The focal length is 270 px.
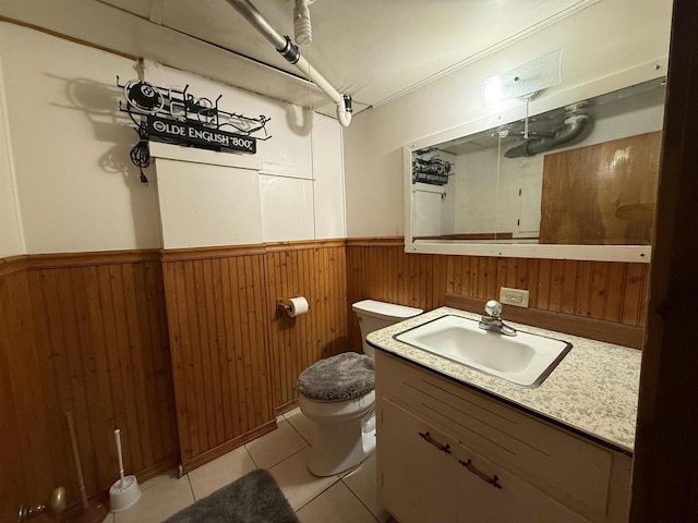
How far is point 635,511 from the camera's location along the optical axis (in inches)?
12.2

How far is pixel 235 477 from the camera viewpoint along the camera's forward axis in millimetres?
1438

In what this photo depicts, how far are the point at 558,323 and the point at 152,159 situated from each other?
2058 mm

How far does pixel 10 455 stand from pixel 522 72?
2.34 metres

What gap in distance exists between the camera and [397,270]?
6.07ft

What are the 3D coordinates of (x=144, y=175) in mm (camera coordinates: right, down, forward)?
(-1035, -433, 1362)

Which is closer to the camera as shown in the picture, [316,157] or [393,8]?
[393,8]

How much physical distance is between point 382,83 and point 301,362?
1.94 m

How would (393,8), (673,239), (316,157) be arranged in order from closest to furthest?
(673,239), (393,8), (316,157)

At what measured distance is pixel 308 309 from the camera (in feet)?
6.47

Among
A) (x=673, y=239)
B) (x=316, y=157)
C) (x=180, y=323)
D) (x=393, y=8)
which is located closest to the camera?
(x=673, y=239)

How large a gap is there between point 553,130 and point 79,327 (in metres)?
2.33

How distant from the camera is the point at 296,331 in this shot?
1.97m

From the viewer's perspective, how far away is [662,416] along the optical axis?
0.94ft

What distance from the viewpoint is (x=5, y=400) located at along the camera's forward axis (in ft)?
2.74

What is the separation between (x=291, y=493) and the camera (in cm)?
135

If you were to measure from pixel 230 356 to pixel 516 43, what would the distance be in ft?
7.13

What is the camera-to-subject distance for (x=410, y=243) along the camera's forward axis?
1.73 metres

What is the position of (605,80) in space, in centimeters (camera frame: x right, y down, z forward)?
(97, -69, 102)

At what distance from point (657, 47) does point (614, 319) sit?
0.98m

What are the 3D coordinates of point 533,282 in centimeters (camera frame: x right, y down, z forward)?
(86, 10, 125)

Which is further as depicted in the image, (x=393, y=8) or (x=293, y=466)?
(x=293, y=466)

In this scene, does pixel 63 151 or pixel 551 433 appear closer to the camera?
pixel 551 433
